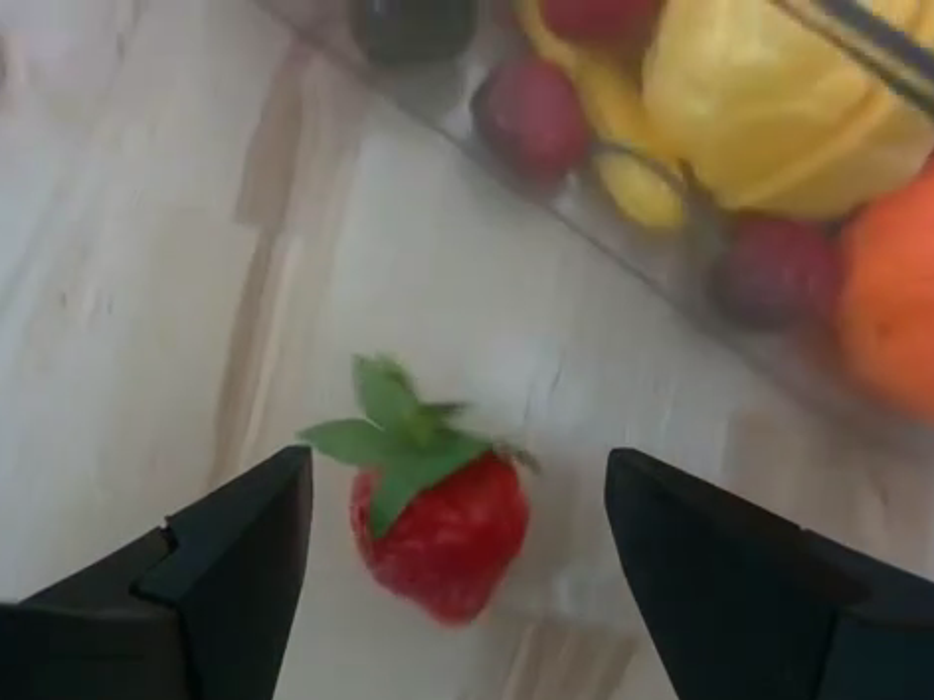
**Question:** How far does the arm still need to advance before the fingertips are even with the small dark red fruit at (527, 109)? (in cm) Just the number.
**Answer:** 4.6

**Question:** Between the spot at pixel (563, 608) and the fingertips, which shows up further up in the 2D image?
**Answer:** the fingertips

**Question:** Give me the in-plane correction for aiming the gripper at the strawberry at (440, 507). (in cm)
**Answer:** left by 0.4 / down by 0.8

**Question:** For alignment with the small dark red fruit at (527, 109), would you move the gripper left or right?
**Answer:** right

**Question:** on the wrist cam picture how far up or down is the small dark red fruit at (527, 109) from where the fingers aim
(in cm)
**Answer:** up by 5.9

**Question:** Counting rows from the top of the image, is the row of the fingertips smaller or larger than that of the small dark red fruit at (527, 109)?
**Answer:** larger

